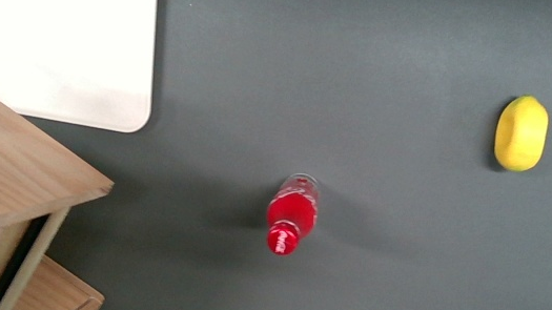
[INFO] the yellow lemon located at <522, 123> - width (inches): 2
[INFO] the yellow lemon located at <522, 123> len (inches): 3
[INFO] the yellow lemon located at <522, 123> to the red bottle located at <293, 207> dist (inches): 11
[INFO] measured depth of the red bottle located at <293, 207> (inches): 16
